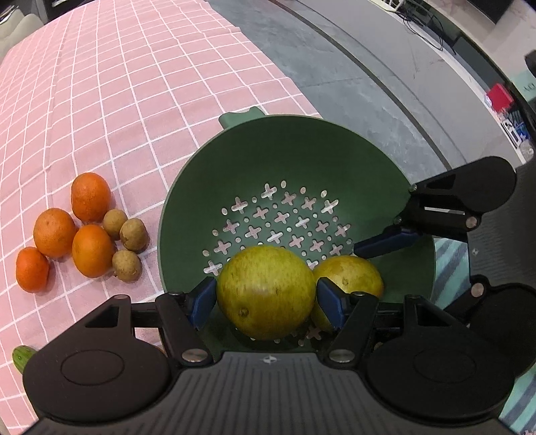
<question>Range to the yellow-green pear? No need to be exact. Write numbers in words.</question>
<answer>Thirteen centimetres</answer>
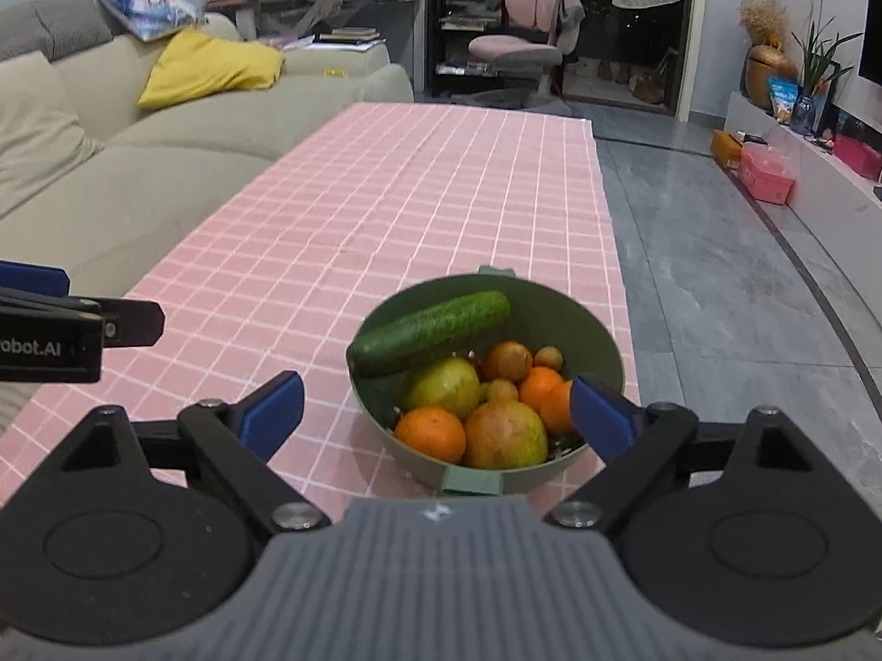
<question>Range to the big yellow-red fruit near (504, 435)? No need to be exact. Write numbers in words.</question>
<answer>Thirty centimetres</answer>
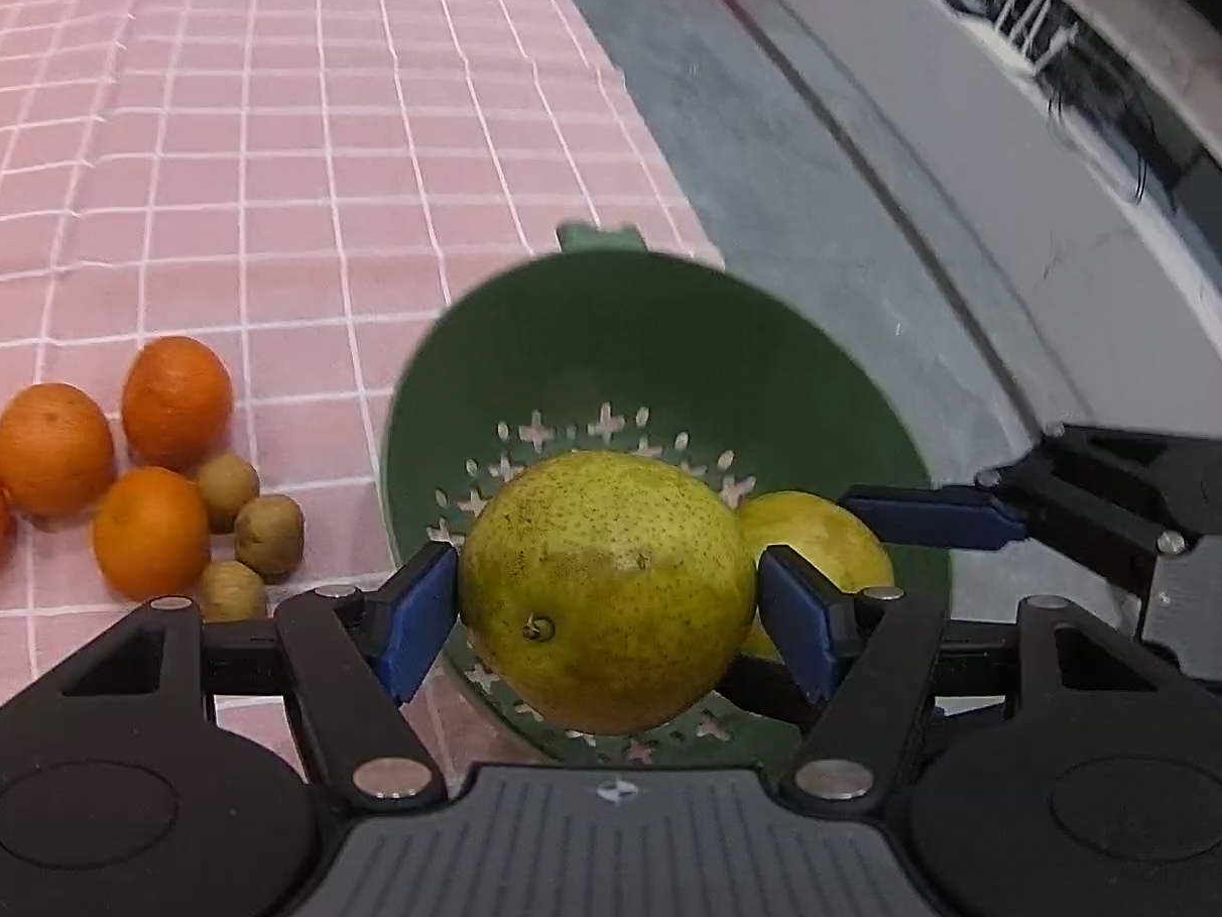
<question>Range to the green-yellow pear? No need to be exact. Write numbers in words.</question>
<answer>Twelve centimetres</answer>
